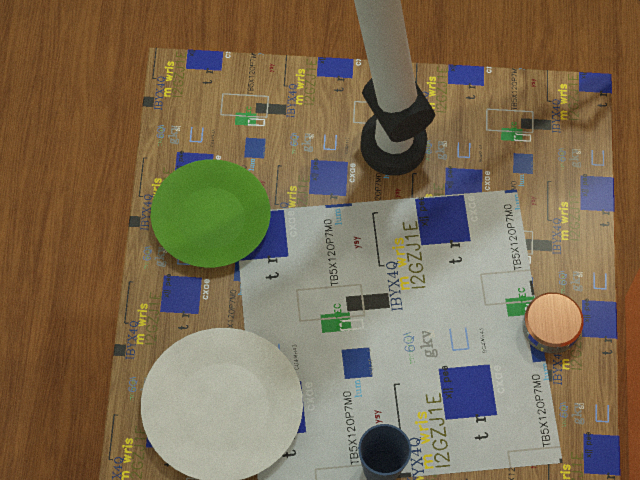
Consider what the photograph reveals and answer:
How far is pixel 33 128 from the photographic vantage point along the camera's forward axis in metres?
3.497

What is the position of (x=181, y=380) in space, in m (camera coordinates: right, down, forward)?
(-0.198, 0.200, 2.294)

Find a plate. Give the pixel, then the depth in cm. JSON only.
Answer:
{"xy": [221, 404], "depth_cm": 228.2}

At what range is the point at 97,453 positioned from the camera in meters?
3.196

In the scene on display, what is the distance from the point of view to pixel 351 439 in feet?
7.440

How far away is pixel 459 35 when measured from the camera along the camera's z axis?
3614 mm

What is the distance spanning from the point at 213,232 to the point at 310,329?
0.689ft

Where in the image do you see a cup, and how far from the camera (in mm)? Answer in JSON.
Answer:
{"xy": [384, 452], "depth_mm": 2254}

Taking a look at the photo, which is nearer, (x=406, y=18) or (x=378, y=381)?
(x=378, y=381)

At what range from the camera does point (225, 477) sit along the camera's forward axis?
2223 mm

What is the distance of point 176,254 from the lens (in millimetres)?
2358

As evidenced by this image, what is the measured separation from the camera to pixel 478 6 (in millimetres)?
3646

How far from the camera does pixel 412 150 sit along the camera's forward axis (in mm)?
2421

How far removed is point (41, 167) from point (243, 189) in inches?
45.35

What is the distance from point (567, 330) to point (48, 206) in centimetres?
146.7

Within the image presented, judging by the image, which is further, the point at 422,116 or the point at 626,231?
the point at 626,231

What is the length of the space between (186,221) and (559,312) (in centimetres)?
56.6

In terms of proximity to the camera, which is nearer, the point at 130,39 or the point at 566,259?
the point at 566,259

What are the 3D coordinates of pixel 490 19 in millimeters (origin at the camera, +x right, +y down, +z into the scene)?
(385, -498, 3633)
